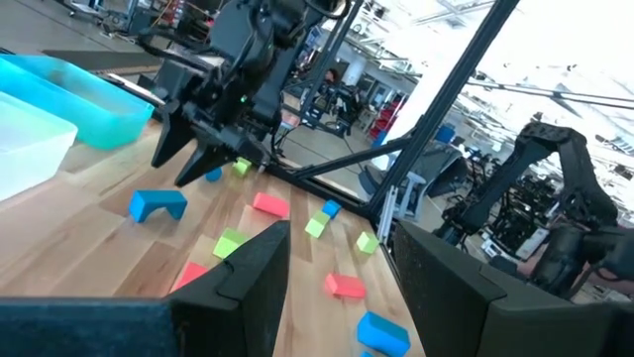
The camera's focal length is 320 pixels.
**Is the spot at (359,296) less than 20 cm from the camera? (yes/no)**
No

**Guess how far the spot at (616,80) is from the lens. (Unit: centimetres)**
It's roughly 370.2 cm from the lens.

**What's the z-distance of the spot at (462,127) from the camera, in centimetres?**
The depth is 402.4 cm.

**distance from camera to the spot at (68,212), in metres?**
Its depth is about 0.356 m.

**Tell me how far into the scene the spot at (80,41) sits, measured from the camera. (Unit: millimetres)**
It's roughly 3630 mm from the lens.

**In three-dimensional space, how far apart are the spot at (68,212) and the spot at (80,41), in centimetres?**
Roughly 440.5 cm.

